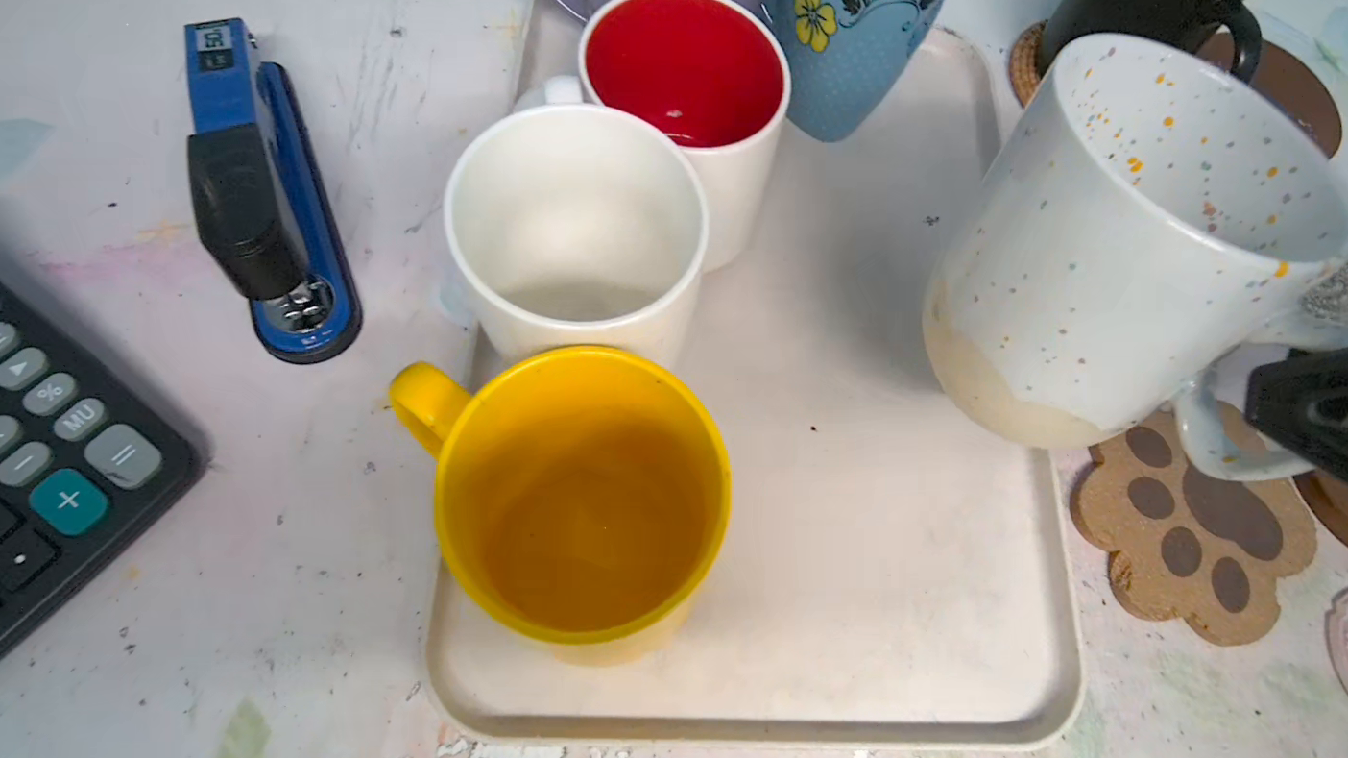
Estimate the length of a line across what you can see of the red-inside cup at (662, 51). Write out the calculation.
Actual size ≈ 8.0 cm
Edge pixels: (600, 18), (776, 112)
Size in pixels = √((776 − 600)² + (112 − 18)²) = 200 px
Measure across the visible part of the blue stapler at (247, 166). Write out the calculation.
Actual size ≈ 15.4 cm
Edge pixels: (203, 23), (307, 362)
Size in pixels = √((307 − 203)² + (362 − 23)²) = 355 px
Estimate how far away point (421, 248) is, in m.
0.31
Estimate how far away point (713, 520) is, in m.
0.19
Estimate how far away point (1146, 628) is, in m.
0.30
